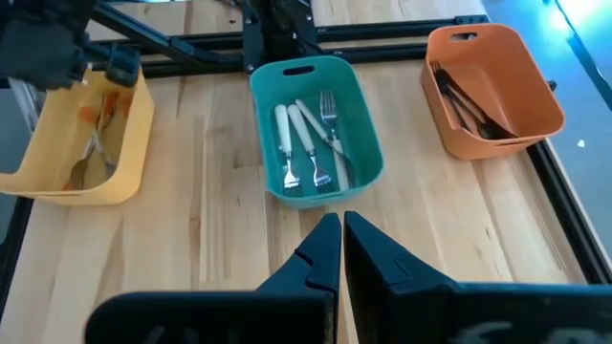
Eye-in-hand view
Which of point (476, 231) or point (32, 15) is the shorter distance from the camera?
point (32, 15)
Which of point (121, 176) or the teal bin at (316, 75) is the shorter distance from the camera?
point (121, 176)
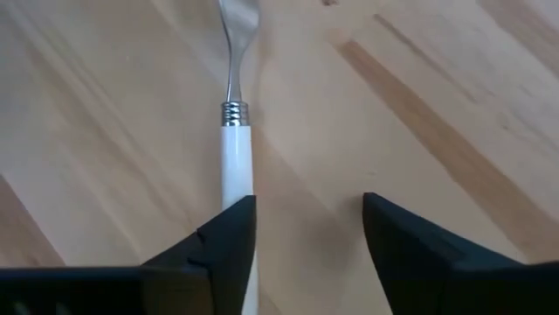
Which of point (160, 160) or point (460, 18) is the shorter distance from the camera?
point (460, 18)
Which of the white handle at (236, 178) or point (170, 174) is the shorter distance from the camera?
white handle at (236, 178)
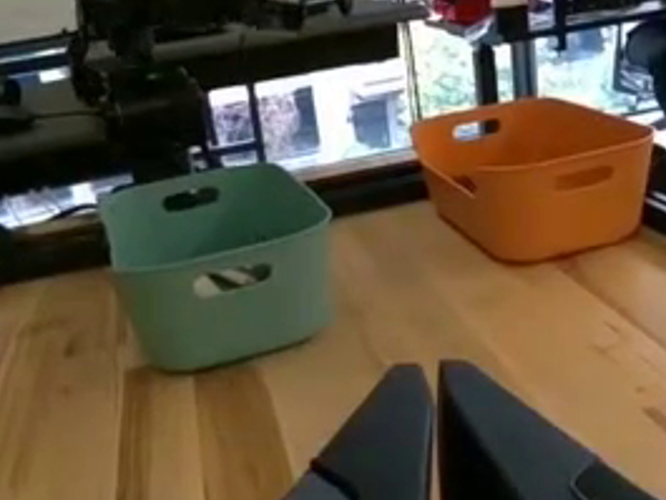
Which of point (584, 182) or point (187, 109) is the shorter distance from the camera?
point (584, 182)
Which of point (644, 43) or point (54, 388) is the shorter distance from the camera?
point (54, 388)
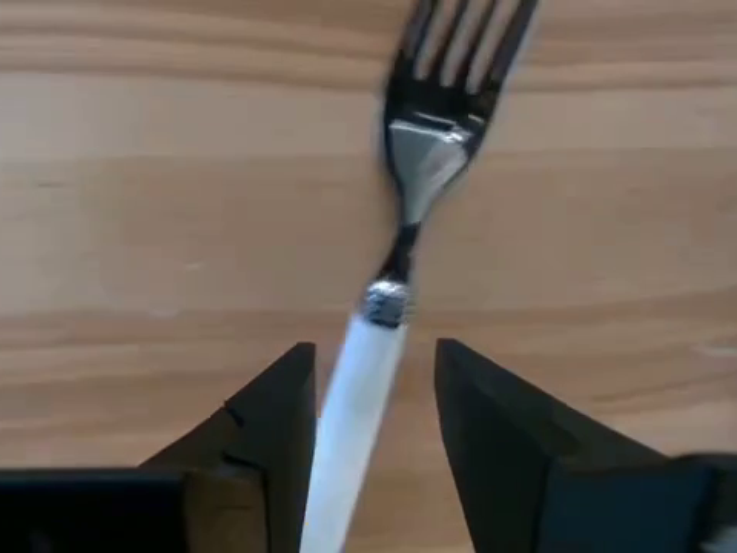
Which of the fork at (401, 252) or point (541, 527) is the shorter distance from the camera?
point (541, 527)
